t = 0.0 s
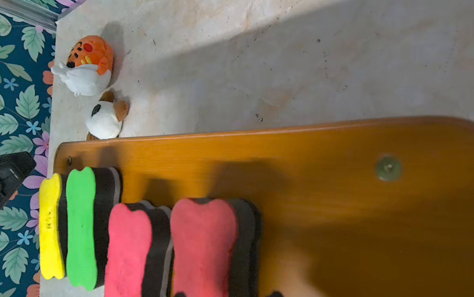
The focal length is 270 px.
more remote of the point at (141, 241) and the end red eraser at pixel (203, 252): the point at (141, 241)
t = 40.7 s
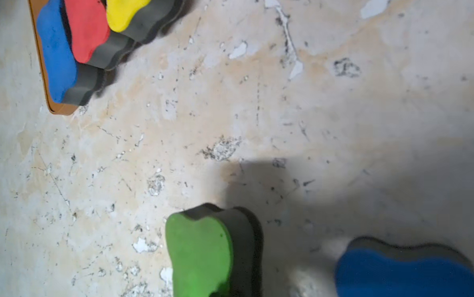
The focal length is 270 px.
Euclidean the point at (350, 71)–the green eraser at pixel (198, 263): 8.8 cm
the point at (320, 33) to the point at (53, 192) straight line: 24.9 cm
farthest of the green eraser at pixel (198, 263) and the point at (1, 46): the point at (1, 46)
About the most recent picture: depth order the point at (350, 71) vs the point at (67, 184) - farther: the point at (67, 184)
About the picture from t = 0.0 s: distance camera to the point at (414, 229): 8.9 cm
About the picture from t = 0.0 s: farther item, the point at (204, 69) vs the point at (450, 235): the point at (204, 69)
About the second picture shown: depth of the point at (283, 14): 12.0 cm
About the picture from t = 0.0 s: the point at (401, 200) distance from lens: 9.1 cm
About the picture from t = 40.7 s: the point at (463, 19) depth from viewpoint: 9.0 cm
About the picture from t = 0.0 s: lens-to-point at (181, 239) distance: 11.7 cm
